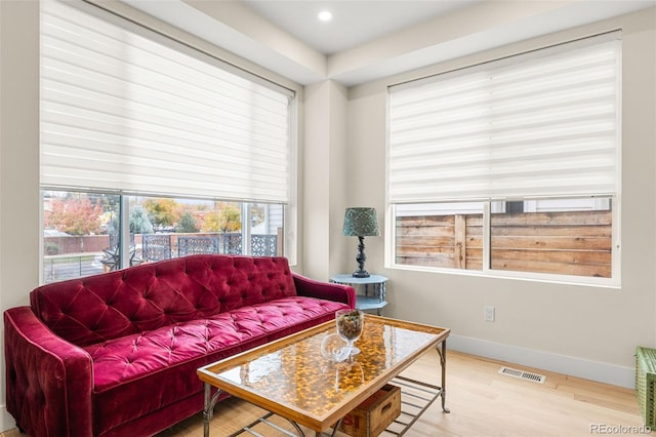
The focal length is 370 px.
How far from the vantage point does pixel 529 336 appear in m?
2.87

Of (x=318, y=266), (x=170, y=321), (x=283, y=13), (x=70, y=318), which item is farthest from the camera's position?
(x=318, y=266)

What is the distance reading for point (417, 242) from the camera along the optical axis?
3.64 meters

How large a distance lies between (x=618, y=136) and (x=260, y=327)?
281cm

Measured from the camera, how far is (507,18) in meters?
2.66

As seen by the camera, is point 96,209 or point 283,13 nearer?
point 96,209

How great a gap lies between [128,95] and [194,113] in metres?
0.50

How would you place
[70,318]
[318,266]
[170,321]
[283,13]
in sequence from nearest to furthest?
[70,318] < [170,321] < [283,13] < [318,266]

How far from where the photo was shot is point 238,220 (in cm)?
336

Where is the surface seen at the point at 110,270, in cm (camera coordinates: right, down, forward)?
(-147, 35, 247)

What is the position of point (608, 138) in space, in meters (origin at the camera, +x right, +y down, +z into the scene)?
(2.03, -0.57, 2.65)

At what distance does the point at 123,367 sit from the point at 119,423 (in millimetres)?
224

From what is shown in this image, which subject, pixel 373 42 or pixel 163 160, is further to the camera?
pixel 373 42

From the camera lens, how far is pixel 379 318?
238 centimetres

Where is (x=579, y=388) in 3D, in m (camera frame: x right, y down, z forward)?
(1.71, 1.15, 2.48)

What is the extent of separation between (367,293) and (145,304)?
2134 mm

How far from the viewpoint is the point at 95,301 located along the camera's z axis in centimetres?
207

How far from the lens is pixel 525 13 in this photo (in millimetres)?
2594

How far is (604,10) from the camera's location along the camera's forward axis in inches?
98.3

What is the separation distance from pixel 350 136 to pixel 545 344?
2579 millimetres

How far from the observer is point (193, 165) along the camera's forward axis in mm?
2902

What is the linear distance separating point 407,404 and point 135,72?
2.78 m
